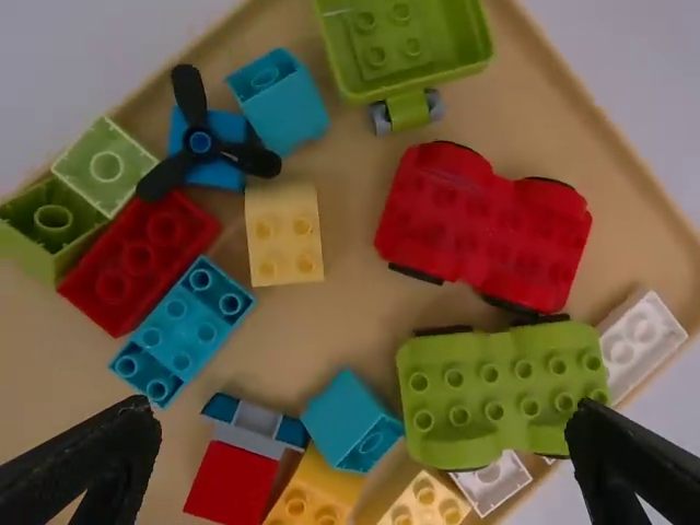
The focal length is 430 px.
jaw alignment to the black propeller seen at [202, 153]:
6.6 cm left, 3.7 cm up
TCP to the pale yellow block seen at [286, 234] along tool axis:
10.4 cm
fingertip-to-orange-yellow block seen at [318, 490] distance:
12.0 cm
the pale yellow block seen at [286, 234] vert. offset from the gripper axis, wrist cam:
0.3 cm up
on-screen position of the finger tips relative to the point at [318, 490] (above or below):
above
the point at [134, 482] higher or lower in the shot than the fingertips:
lower
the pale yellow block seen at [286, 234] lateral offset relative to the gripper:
3.3 cm left
